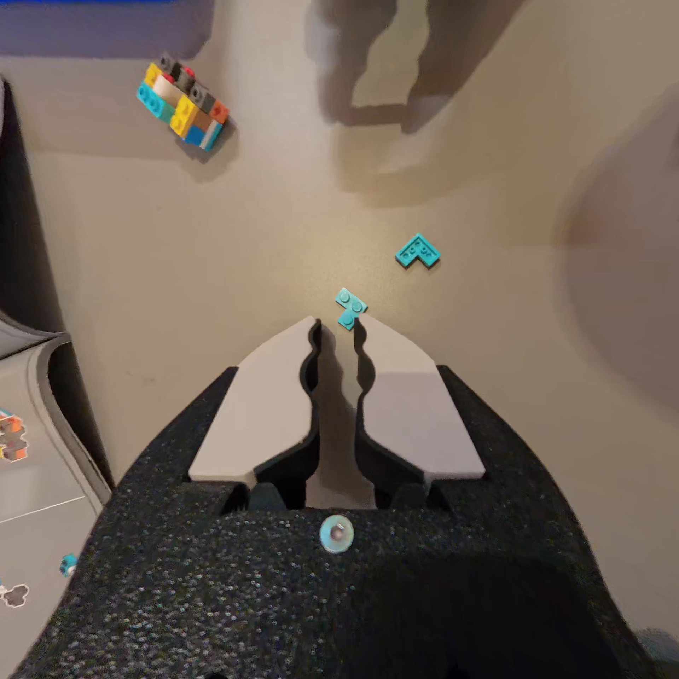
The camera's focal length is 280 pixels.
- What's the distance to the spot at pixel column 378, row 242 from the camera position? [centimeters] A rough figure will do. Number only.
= 15
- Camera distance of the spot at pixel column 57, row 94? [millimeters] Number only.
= 172
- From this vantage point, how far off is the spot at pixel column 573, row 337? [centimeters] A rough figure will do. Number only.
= 14
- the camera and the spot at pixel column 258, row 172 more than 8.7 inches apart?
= no
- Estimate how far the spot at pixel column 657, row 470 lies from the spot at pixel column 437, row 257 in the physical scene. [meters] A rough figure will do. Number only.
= 0.14
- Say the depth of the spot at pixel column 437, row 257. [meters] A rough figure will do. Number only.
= 0.14
